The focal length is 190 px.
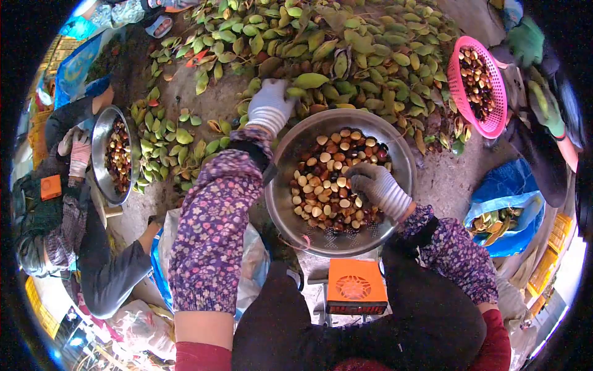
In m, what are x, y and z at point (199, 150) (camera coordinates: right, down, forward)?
(-0.283, -0.121, 0.460)

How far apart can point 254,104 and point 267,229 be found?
1.108ft

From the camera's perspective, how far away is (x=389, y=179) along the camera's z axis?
1.025 ft

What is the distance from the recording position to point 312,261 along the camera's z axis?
1.959ft

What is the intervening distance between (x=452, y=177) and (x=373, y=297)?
522 millimetres

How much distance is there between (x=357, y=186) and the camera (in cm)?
34.3

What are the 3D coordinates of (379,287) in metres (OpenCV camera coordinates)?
(0.116, 0.137, 0.240)

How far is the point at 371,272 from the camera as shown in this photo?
275 mm

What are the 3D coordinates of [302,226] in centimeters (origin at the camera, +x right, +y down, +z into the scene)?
(0.2, 8.3, 49.6)

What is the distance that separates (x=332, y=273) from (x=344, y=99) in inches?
14.59

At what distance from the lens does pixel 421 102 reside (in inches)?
15.74

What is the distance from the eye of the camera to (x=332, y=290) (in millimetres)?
243

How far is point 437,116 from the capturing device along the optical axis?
1.355 feet

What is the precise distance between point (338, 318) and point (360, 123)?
0.77 metres

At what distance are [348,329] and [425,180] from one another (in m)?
0.48

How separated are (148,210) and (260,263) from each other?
0.51 meters

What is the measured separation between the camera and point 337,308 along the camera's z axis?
0.710ft

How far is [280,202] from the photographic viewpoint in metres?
0.48
